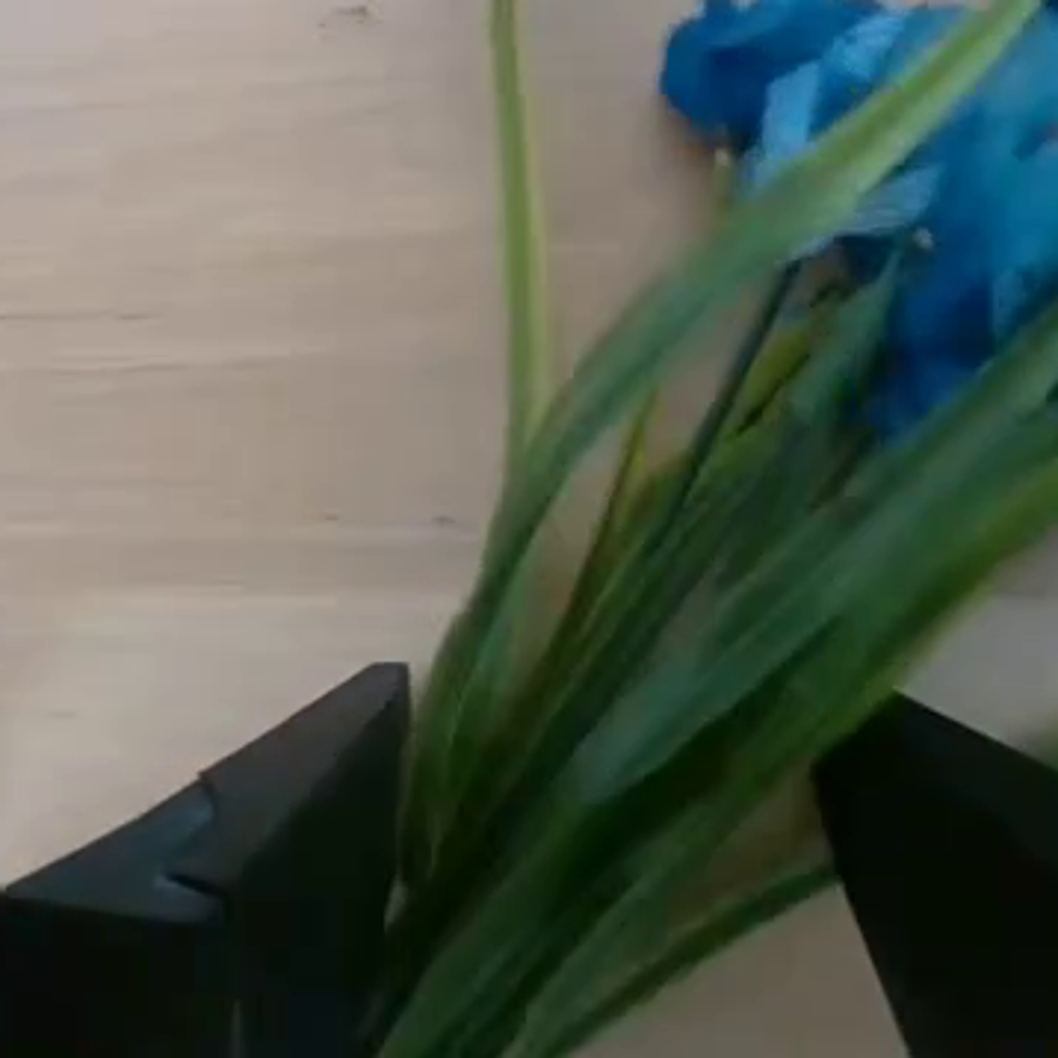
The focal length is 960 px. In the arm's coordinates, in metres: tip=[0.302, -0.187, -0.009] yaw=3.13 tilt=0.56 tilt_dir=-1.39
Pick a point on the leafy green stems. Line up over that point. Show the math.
Leafy green stems: pixel (704, 595)
Going straight down, the gripper lands at: (624, 699)
Error right in the image ≈ 0.009 m
Error up in the image ≈ 0.011 m
Image right, in the arm's axes = (cos(yaw), sin(yaw)) = (cos(3.13), sin(3.13)) = (-1.000, 0.012)
Image up, in the arm's axes = (-sin(yaw), cos(yaw)) = (-0.012, -1.000)
Move = error right × image right + error up × image up = 0.009 × (-1.000, 0.012) + 0.011 × (-0.012, -1.000) = (-0.009, -0.011) m
Goal = tip + move = (0.302, -0.187) + (-0.009, -0.011) = (0.293, -0.198) m
Distance to move = √((-0.009)² + (-0.011)²) = 0.014 m
Lined up before the move (within 0.02 m)? 0.014 < 0.02, so yes
